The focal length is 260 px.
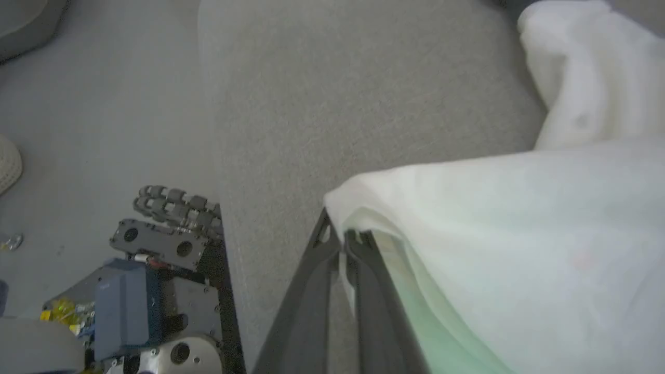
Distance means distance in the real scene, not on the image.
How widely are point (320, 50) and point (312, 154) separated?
0.327 ft

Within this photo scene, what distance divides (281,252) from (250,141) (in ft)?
0.285

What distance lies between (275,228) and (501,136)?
14.5cm

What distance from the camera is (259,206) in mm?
163

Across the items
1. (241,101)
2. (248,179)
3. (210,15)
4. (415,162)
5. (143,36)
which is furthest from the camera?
(143,36)

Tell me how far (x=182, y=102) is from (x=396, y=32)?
0.205 metres

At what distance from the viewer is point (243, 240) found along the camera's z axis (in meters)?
0.155

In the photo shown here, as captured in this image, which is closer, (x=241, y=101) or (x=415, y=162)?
(x=415, y=162)

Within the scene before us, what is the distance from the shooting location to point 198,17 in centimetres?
27.6

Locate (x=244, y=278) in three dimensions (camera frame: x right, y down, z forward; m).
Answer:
(-0.049, 0.054, 0.146)

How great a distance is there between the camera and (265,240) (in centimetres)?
15.2

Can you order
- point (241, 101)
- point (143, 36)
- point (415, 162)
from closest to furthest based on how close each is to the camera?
point (415, 162) < point (241, 101) < point (143, 36)

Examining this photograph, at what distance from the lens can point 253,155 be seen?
0.594 ft

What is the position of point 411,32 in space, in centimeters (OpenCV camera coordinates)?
(6.4, -12.0, 20.0)

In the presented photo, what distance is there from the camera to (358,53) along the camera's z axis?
200 mm

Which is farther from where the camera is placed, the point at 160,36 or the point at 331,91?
the point at 160,36

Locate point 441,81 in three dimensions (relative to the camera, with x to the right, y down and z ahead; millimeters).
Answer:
(76, -70, 175)

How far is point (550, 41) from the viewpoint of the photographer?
155mm

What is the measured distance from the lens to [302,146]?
0.571ft

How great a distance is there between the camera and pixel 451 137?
155 mm

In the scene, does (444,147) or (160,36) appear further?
(160,36)

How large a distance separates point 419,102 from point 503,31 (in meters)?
0.095

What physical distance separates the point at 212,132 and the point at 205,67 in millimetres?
79
